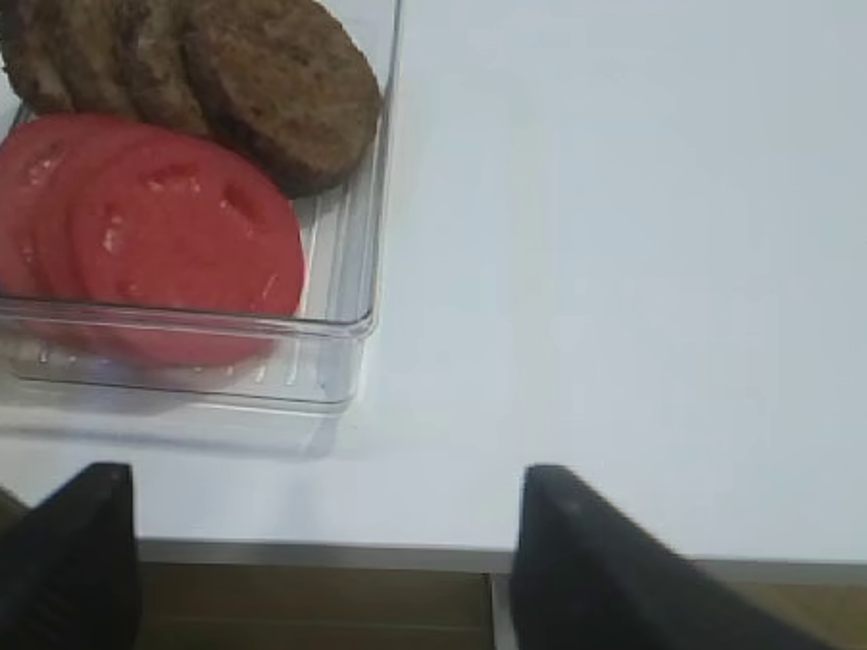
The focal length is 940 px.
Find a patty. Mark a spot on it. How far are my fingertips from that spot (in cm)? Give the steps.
Where the fingertips would meet: at (328, 532), depth ≈ 12.2 cm
Patty: at (285, 89), depth ≈ 35.7 cm
Forward = object depth − fingertip depth = 35.7 − 12.2 = 23.5 cm
Right of the fingertips ≈ -1.7 cm
Down from the fingertips ≈ -12.0 cm
Straight-line distance = √(forward² + right² + down²) = √(23.5² + (-1.7)² + (-12.0)²) = 26.4 cm
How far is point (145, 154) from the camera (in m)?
0.321
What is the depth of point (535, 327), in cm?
35.0
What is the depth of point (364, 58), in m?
0.387
